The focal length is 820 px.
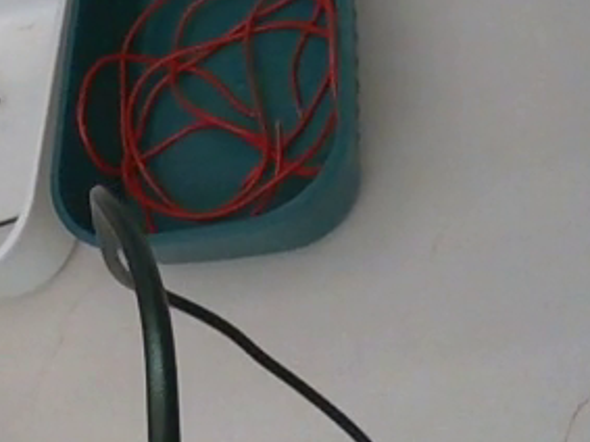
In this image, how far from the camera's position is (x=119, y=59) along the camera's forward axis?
1.637ft

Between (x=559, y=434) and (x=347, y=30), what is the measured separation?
20.3 cm

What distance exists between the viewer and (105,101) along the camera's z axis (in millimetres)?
479

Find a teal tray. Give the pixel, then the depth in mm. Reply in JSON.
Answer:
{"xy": [340, 190], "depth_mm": 400}

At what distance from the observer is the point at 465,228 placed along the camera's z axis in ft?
1.35

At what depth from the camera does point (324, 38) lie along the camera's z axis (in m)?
0.48

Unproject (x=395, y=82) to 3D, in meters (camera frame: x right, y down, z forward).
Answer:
(0.052, -0.075, 0.455)

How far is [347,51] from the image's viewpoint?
0.40 m

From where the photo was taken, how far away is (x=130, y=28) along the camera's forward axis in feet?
1.70

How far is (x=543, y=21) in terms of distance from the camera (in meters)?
0.44

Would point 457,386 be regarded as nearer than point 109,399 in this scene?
Yes

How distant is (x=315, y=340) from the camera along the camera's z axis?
41.5 cm

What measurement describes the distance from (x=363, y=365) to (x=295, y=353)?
0.116 ft

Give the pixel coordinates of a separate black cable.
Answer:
[153, 326]

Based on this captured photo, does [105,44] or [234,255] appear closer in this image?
[234,255]

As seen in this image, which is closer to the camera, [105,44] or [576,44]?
[576,44]

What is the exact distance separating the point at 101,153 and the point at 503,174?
0.710 ft

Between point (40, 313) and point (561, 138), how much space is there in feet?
0.98

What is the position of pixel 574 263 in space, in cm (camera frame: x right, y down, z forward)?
(12.3, 1.9, 39.0)
